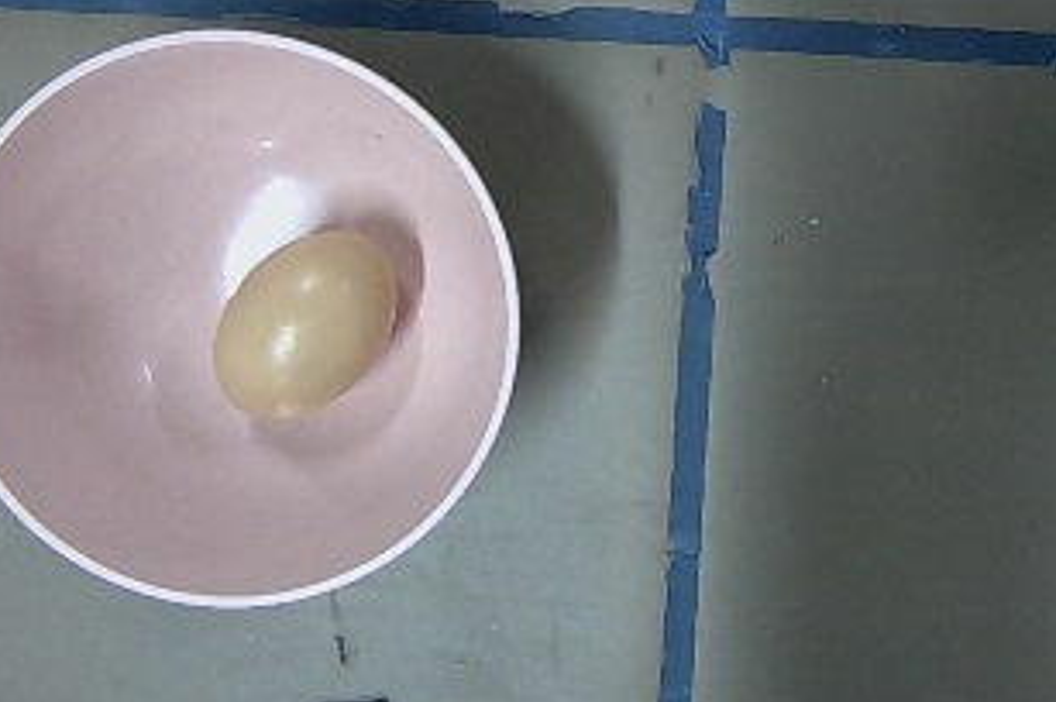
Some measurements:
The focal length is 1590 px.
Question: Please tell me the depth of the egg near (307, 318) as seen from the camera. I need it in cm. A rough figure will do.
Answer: approx. 44 cm

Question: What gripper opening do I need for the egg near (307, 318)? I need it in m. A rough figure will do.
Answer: approx. 0.06 m

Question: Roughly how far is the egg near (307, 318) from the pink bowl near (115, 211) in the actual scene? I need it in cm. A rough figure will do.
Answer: approx. 7 cm

